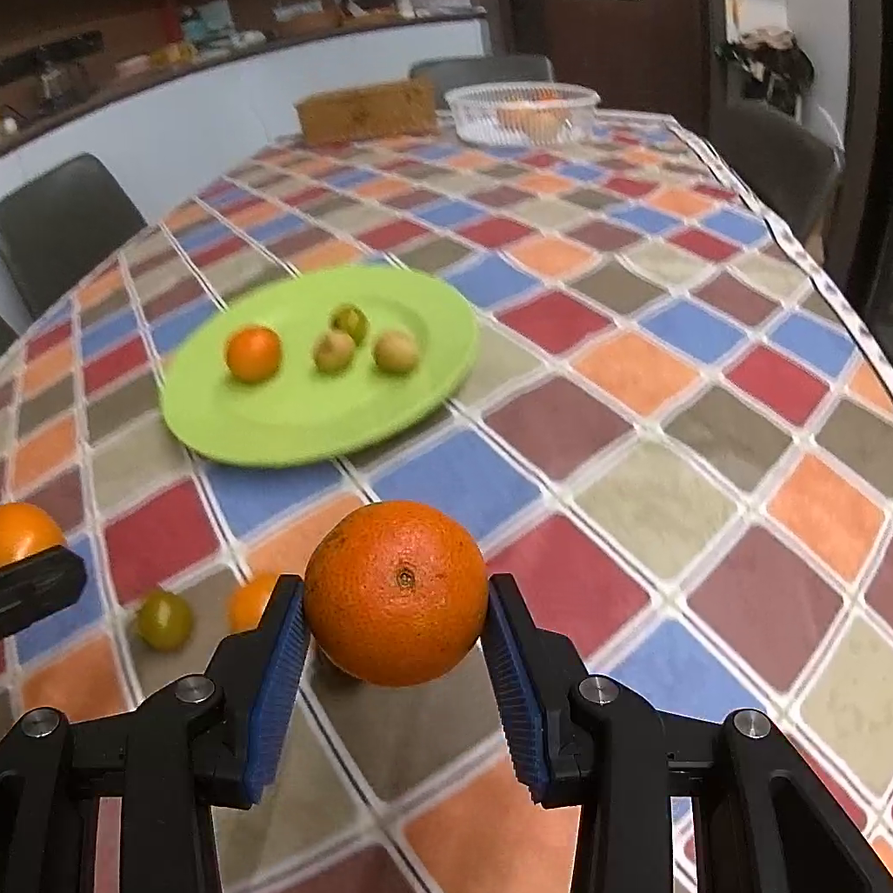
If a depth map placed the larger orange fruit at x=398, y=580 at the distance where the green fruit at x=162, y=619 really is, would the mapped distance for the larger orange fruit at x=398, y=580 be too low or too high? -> Too high.
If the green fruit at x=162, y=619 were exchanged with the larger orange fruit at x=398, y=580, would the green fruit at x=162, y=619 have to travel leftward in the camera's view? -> No.
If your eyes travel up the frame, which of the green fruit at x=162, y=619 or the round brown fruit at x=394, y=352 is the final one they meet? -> The round brown fruit.
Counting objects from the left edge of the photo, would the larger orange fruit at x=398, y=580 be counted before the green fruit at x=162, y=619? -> No.
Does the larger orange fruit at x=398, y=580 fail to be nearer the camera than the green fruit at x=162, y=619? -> No.
